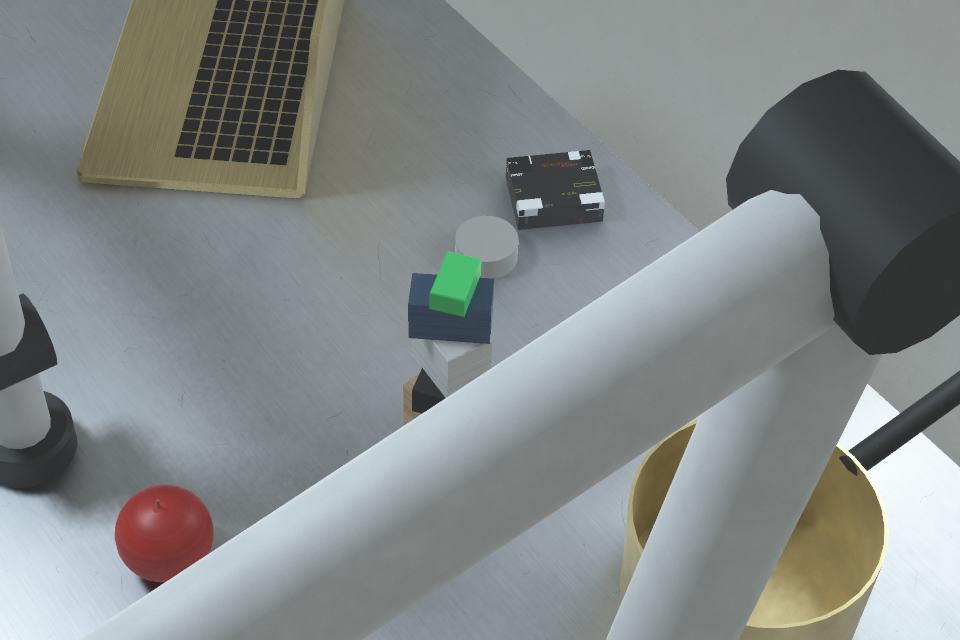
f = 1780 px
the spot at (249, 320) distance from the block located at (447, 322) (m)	0.28
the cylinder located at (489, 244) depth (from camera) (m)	1.68
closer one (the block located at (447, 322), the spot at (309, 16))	block located at (447, 322)
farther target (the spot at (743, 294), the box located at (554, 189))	box located at (554, 189)
